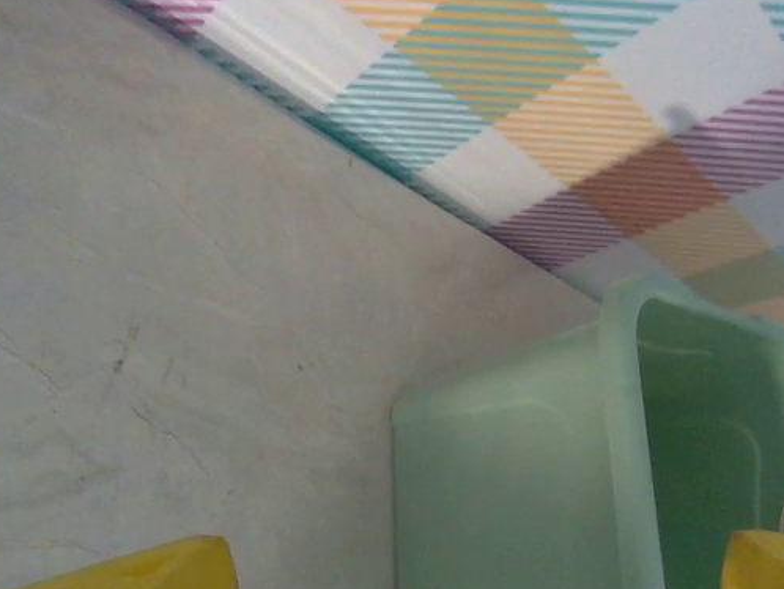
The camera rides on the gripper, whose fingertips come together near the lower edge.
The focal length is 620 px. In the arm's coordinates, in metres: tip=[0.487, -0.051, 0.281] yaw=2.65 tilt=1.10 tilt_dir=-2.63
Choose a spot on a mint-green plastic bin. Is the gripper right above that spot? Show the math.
Mint-green plastic bin: at (578, 476)
Spot straight below the gripper: (36, 581)
Error right in the picture ≈ 0.163 m
Error up in the picture ≈ 0.044 m
Picture right, in the arm's axes = (cos(yaw), sin(yaw)) = (cos(2.65), sin(2.65)) = (-0.882, 0.472)
Picture up, in the arm's axes = (-sin(yaw), cos(yaw)) = (-0.472, -0.882)
Move = error right × picture right + error up × picture up = 0.163 × (-0.882, 0.472) + 0.044 × (-0.472, -0.882) = (-0.165, 0.038) m
New position = tip + move = (0.487, -0.051) + (-0.165, 0.038) = (0.322, -0.013) m
Length of the move = √((-0.165)² + 0.038²) = 0.169 m
Lined up (within 0.02 m)? 0.169 ≥ 0.02, so no
